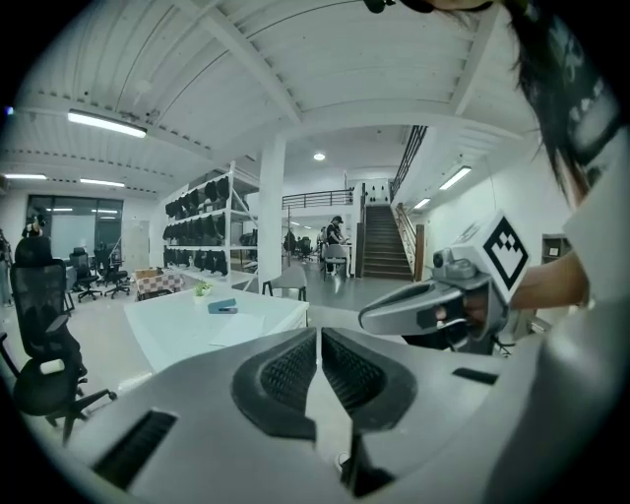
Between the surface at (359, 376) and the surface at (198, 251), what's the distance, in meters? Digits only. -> 2.22
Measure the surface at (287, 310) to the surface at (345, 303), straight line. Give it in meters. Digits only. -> 1.59
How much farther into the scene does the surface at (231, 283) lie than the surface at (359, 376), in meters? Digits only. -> 1.49
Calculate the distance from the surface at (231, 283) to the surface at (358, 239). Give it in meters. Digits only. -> 2.79
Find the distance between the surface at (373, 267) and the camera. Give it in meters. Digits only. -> 3.61
